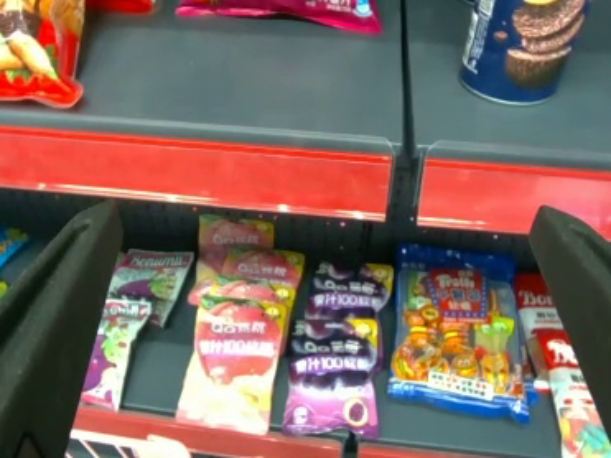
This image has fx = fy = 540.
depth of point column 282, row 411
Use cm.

63.8

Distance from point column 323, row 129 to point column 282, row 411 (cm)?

40.9

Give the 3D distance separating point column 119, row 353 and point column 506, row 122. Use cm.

51.9

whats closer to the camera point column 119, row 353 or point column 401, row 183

point column 401, row 183

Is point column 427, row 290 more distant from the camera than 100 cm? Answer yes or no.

No.

